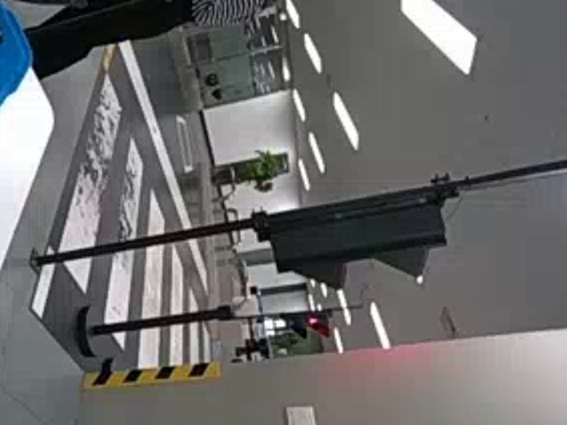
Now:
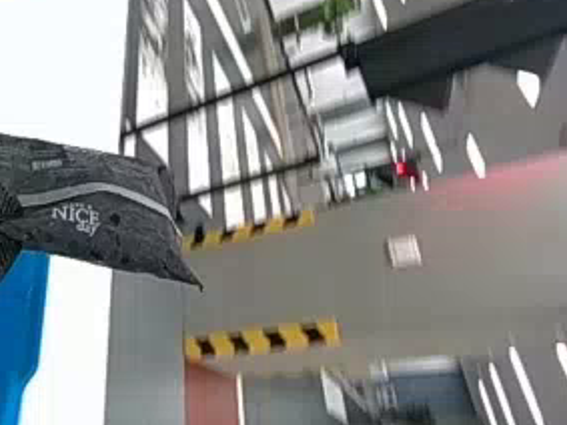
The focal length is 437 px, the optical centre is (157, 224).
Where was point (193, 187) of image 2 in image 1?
[108, 315]
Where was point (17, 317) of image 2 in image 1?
out of view
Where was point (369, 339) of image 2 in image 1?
out of view
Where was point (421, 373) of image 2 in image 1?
out of view
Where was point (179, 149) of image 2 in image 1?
[100, 278]
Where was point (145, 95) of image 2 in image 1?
[75, 221]
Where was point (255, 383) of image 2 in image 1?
out of view
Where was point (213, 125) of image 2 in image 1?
[140, 257]
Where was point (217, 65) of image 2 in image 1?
[154, 201]
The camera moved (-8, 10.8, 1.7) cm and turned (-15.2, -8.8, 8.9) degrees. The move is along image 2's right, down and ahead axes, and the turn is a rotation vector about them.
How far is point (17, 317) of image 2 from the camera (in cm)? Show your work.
Same point in image 1: out of view, so can't triangulate
Depth by eye ≈ 28.0 cm
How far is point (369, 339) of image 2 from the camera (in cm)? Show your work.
Same point in image 1: out of view, so can't triangulate
Depth by eye ≈ 205.1 cm
